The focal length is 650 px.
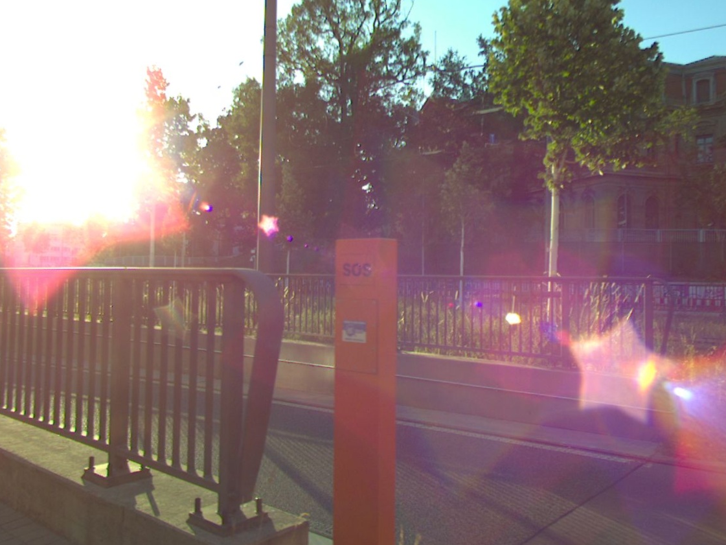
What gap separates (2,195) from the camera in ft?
69.6

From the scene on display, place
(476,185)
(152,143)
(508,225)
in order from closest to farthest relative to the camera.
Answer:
(152,143)
(476,185)
(508,225)

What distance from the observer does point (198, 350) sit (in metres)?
11.0

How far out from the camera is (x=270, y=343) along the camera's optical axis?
9.90 m

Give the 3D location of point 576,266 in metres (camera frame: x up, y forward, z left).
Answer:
(0.34, 38.95, -12.63)

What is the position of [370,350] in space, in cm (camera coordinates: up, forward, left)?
(-104, 883, -9)

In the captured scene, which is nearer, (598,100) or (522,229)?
(598,100)

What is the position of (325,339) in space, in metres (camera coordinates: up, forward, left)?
(-0.99, 9.82, 0.59)

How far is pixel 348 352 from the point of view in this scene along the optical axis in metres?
8.89

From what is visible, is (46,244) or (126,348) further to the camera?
(46,244)

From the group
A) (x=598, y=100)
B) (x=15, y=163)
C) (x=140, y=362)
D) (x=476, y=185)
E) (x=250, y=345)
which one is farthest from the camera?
(x=476, y=185)

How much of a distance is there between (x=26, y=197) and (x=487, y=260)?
28.8 m

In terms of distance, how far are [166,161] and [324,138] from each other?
28569 mm

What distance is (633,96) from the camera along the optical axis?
8.44 m

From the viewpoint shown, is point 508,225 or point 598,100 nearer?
point 598,100

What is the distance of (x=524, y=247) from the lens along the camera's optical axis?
39715mm

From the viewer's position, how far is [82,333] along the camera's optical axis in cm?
1359

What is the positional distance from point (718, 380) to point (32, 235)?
53905 millimetres

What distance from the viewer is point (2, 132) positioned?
2167cm

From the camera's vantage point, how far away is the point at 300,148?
44.1 metres

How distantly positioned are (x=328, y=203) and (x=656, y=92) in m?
47.9

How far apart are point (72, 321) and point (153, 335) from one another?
11.9 feet

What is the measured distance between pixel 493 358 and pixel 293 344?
9.48ft
